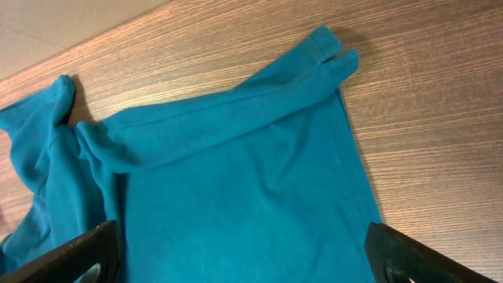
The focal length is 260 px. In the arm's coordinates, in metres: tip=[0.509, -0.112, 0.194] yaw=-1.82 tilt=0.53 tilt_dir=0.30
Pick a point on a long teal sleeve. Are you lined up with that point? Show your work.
Long teal sleeve: pixel (235, 110)
Spot straight below the gripper: (301, 175)
Error right in the image ≈ -0.077 m
Error up in the image ≈ 0.075 m
Image right, in the arm's axes = (cos(yaw), sin(yaw)) = (cos(-1.82), sin(-1.82)) = (-0.247, -0.969)
Image up, in the arm's axes = (-sin(yaw), cos(yaw)) = (0.969, -0.247)
Move = error right * image right + error up * image up = -0.077 * (-0.247, -0.969) + 0.075 * (0.969, -0.247) = (0.092, 0.056) m
Target = tip + move = (0.509, -0.112) + (0.092, 0.056) = (0.601, -0.056) m
Length of the move = sqrt(0.092^2 + 0.056^2) = 0.108 m
Lined up (within 0.02 m)? 0.108 >= 0.02, so no
